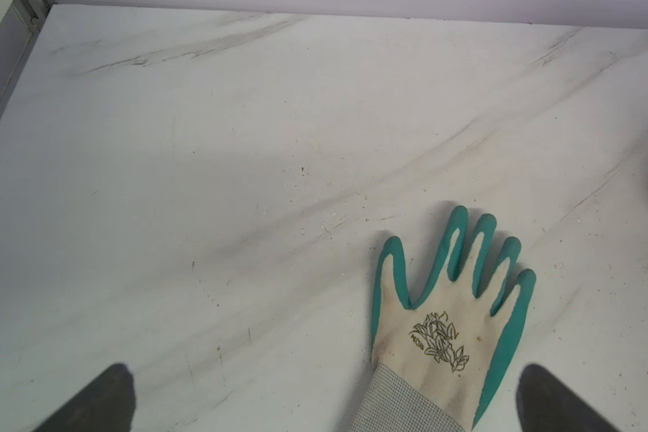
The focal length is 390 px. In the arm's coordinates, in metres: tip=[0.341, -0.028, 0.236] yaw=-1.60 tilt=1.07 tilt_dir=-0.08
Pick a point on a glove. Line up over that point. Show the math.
Glove: at (447, 338)
Going straight down, the gripper lands at: (303, 429)
Gap right in the image ≈ 0.111 m
Gap up in the image ≈ 0.056 m
Image right, in the arm's axes = (cos(yaw), sin(yaw)) = (cos(-1.60), sin(-1.60)) = (-0.029, -1.000)
Image up, in the arm's axes = (-sin(yaw), cos(yaw)) = (1.000, -0.029)
Move = gap right × image right + gap up × image up = 0.111 × (-0.029, -1.000) + 0.056 × (1.000, -0.029) = (0.053, -0.113) m
Target = tip + move = (0.341, -0.028) + (0.053, -0.113) = (0.394, -0.141) m
Distance to move = √(0.053² + (-0.113)²) = 0.125 m
Already lined up (within 0.02 m)? 0.125 ≥ 0.02, so no
